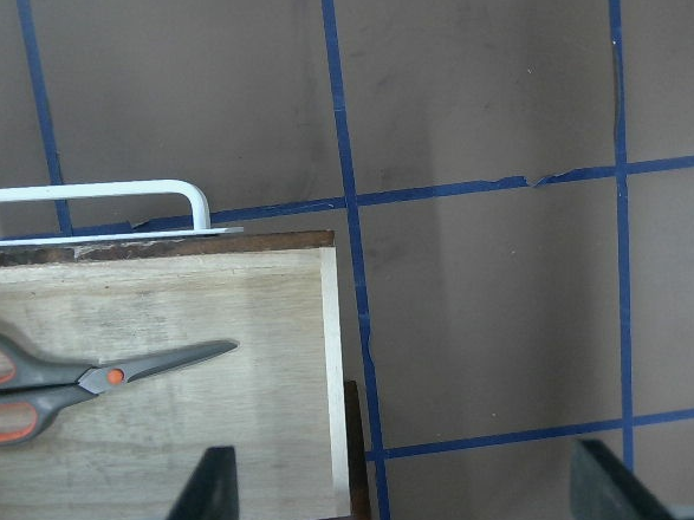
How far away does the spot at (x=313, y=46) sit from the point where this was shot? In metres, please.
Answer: 0.448
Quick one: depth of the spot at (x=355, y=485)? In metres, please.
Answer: 0.333
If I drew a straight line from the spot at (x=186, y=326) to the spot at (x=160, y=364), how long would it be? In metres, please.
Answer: 0.029
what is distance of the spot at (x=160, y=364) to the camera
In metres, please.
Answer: 0.358
